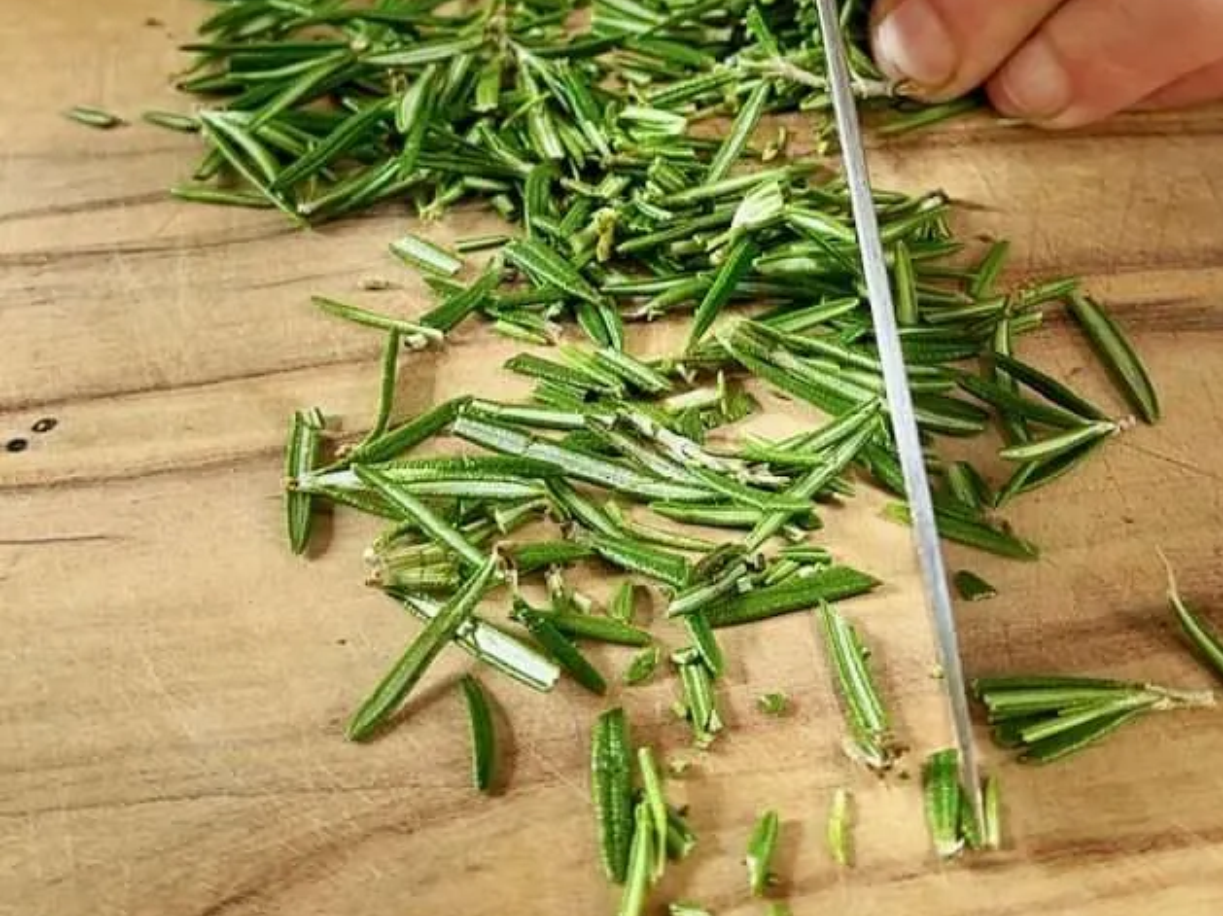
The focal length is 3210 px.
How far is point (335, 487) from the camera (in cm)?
34.6
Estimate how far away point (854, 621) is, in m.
0.336
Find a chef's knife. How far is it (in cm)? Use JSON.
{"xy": [842, 109], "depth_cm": 34.9}
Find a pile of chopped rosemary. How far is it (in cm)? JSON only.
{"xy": [592, 421], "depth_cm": 35.1}
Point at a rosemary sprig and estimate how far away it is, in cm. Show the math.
Position in the image: (1070, 708)
Endpoints: (988, 716), (1212, 699)
Span in the image = sqrt((1212 - 988)**2 + (716 - 699)**2) = 225 px
True span ~ 2.3 cm
Depth = focal length * true span / span in the image = 3210 * 2.3 / 225 = 32.8 cm
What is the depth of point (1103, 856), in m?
0.312
